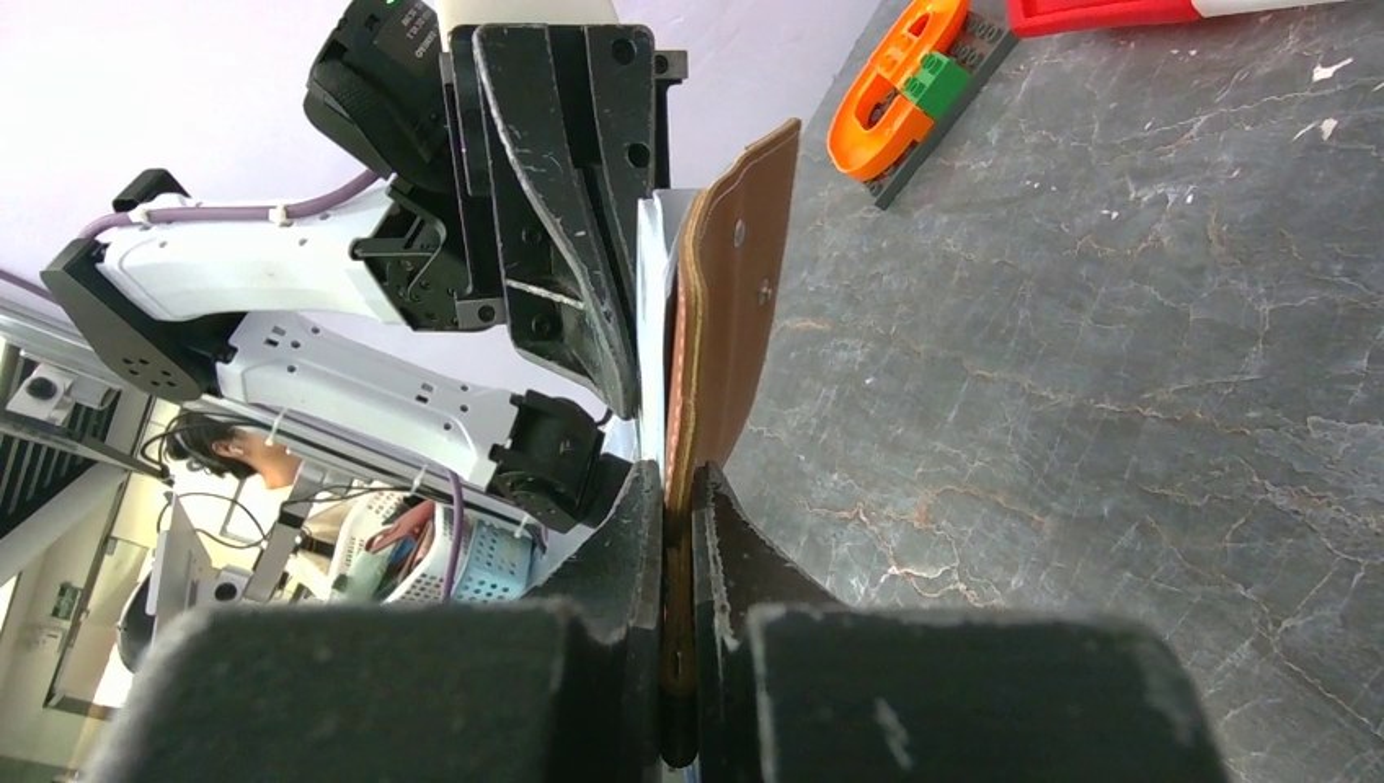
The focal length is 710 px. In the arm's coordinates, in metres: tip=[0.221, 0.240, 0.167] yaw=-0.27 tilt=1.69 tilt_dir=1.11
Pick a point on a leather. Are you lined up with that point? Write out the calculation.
Leather: pixel (733, 240)
Where the gripper would land, going straight down: (1153, 688)
Offset right in the image: about 0.043 m (as if seen from straight overhead; perspective puts the point's pixel left of the landing spot)
Offset up in the image: about 0.019 m
Image right, in the arm's axes = (cos(yaw), sin(yaw)) = (cos(-0.27), sin(-0.27)) = (0.964, -0.267)
Image up, in the arm's axes = (-sin(yaw), cos(yaw)) = (0.267, 0.964)
Move = offset right * image right + offset up * image up = 0.043 * (0.964, -0.267) + 0.019 * (0.267, 0.964) = (0.047, 0.007) m
New position = tip + move = (0.221, 0.240) + (0.047, 0.007) = (0.268, 0.247) m
Length of the move = sqrt(0.047^2 + 0.007^2) = 0.048 m
Lined up (within 0.02 m)? 0.048 >= 0.02, so no
